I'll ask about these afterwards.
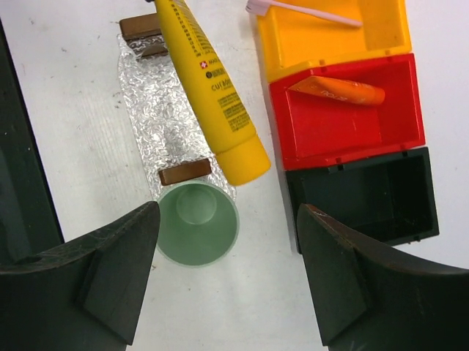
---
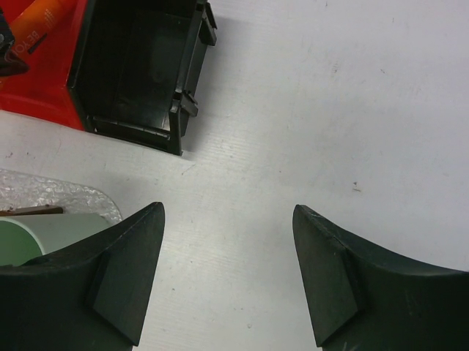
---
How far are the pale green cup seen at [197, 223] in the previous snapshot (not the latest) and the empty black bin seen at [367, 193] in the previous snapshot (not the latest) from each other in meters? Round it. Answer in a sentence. The pale green cup seen at [197, 223] in the previous snapshot (not the latest) and the empty black bin seen at [367, 193] in the previous snapshot (not the latest) sit about 0.26 m from each other.
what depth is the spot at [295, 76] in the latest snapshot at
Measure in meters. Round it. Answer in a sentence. The spot at [295, 76] in the latest snapshot has a depth from the camera of 0.34 m.
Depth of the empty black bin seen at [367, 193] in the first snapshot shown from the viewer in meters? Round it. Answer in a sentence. Looking through the camera, the empty black bin seen at [367, 193] in the first snapshot shown is about 0.44 m away.
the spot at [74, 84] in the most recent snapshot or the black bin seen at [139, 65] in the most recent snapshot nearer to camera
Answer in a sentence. Of the spot at [74, 84] in the most recent snapshot and the black bin seen at [139, 65] in the most recent snapshot, the camera is closer to the spot at [74, 84] in the most recent snapshot.
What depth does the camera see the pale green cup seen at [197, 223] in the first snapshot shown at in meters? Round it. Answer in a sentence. The pale green cup seen at [197, 223] in the first snapshot shown lies at roughly 0.41 m from the camera.
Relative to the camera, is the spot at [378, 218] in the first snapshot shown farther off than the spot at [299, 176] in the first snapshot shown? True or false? True.
